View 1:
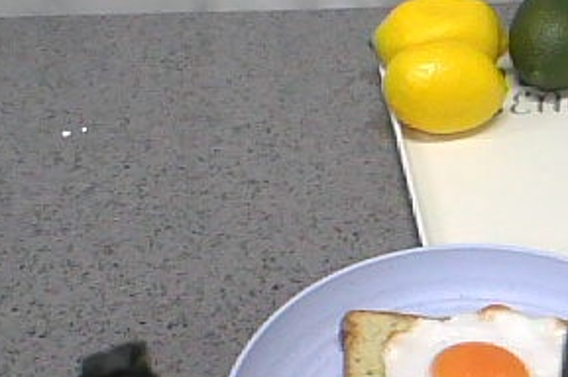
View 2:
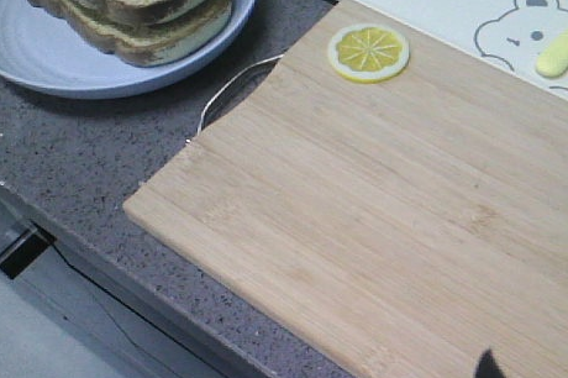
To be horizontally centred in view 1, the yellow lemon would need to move left.
